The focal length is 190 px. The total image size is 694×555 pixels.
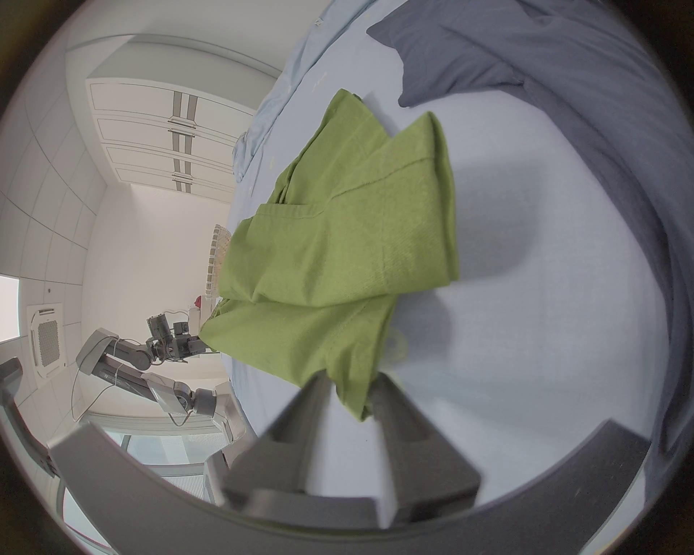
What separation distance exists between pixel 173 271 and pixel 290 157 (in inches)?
128.09

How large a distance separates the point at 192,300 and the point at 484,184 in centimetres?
367.2

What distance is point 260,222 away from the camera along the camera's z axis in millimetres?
220

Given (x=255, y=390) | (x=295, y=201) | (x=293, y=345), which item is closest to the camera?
(x=293, y=345)

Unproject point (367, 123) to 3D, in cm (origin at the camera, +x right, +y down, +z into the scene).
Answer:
(1.4, -11.1, 11.2)

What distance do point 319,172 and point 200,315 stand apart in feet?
11.05

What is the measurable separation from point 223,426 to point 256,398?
28.3 cm

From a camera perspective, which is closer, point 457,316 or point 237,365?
point 457,316

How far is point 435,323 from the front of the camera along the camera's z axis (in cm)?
7.5

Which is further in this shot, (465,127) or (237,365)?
(237,365)

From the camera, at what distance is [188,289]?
98.08 inches

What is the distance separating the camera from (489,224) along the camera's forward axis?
62 millimetres

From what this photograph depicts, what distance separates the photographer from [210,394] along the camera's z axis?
16.53 inches

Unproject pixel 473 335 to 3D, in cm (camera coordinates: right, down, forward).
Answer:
(4.9, 2.2, 6.3)

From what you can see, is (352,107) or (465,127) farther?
(352,107)

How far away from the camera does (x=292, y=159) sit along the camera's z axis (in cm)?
25.5

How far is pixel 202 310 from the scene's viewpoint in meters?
2.53

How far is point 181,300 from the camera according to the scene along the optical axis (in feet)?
8.12

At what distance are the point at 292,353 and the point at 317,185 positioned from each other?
5.27 inches

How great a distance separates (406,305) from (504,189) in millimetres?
66

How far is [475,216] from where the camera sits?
0.07 metres

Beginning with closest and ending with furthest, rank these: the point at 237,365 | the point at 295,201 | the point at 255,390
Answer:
1. the point at 295,201
2. the point at 255,390
3. the point at 237,365

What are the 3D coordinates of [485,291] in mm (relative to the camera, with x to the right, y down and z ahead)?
(52, 5, 61)
